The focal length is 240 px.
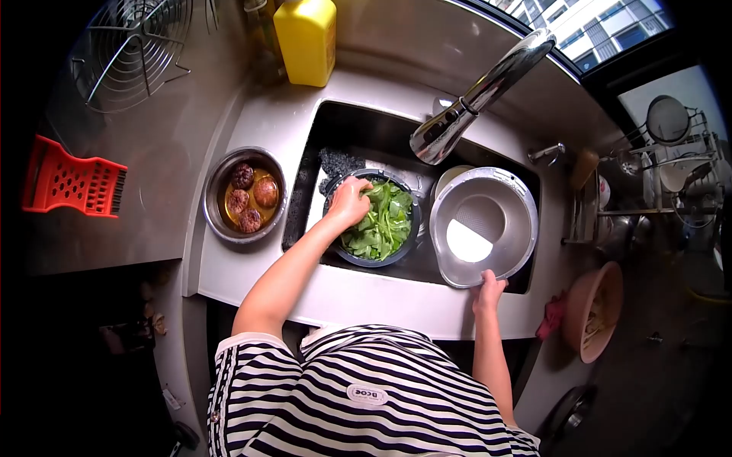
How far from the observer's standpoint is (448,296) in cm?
48.3

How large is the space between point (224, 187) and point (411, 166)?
57.3 centimetres

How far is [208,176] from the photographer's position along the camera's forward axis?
0.346 meters

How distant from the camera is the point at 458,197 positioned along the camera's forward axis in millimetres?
564

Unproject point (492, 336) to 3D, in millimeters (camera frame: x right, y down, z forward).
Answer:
(222, 191, 392)

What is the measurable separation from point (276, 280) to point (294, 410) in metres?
0.215

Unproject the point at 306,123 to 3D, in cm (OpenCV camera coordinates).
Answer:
(-15.2, -23.8, 43.0)

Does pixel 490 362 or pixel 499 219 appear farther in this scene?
pixel 499 219

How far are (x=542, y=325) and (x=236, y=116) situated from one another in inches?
37.79

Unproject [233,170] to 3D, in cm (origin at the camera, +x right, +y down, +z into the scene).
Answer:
(-28.3, -13.2, 37.9)

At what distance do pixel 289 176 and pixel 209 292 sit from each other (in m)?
0.296

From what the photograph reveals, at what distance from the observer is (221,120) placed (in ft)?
1.126

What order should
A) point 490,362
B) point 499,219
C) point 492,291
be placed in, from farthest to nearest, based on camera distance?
point 499,219 > point 492,291 > point 490,362

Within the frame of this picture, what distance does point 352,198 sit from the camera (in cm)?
41.4

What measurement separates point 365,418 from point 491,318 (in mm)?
340

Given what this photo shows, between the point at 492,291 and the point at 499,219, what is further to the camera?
the point at 499,219

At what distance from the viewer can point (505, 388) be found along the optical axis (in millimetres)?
327

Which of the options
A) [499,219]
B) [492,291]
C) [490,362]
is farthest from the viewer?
[499,219]

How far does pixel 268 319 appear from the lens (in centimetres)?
29.7

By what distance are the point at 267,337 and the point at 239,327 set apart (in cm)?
8.6

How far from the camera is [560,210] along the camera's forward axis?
1.809 feet

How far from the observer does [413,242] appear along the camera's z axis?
582 mm
